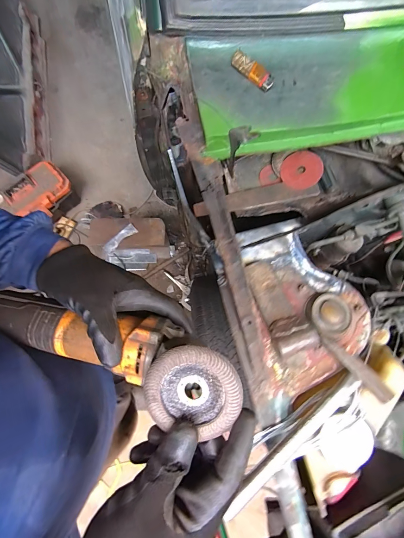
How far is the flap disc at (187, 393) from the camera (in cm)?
24.0
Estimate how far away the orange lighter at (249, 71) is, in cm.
43.7
